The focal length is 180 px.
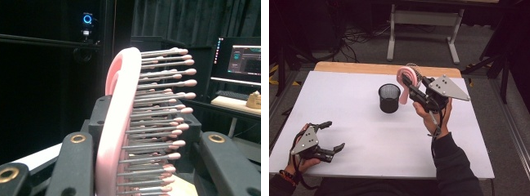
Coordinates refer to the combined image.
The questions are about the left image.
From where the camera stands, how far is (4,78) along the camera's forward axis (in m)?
1.00

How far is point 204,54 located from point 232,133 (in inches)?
27.39

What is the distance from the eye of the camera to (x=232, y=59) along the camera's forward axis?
1419mm

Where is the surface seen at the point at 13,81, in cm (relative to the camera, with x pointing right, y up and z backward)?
(-71.4, 10.2, -103.9)

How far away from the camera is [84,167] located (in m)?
0.06

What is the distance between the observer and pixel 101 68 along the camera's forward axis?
1450mm

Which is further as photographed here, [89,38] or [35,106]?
[89,38]

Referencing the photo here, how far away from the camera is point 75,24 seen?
4.170ft

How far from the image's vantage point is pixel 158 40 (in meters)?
1.45

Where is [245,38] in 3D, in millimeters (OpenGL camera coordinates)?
(849, 439, -1353)

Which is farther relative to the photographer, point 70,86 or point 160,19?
point 160,19

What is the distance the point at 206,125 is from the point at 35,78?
1.47 meters

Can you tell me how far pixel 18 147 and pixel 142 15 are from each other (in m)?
1.89

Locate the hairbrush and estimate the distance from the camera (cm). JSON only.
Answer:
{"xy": [120, 122], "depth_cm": 6.8}

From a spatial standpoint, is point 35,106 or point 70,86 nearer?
point 35,106

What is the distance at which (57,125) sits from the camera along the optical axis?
4.429 feet

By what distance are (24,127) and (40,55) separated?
1.639ft

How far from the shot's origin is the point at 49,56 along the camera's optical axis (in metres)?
1.19
